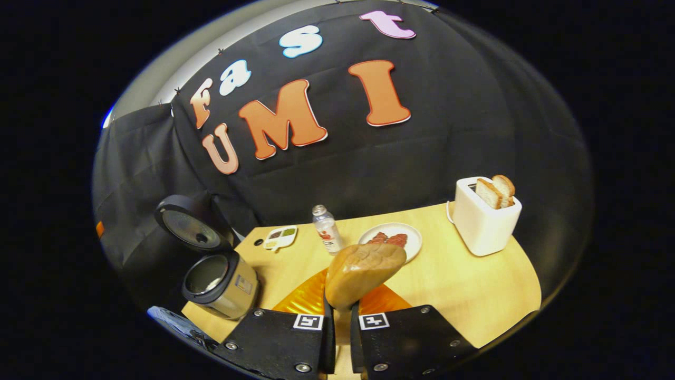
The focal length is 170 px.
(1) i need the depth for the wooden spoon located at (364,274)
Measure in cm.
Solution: The depth is 7.5 centimeters.
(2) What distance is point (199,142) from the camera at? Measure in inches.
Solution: The camera is 28.5 inches from point (199,142).
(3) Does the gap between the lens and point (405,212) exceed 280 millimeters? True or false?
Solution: True
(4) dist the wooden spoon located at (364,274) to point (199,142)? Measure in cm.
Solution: Somewhere around 114.3 centimeters.
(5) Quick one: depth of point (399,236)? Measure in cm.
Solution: Maybe 50.6 centimeters.
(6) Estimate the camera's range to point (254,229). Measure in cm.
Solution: 92.0 centimeters.
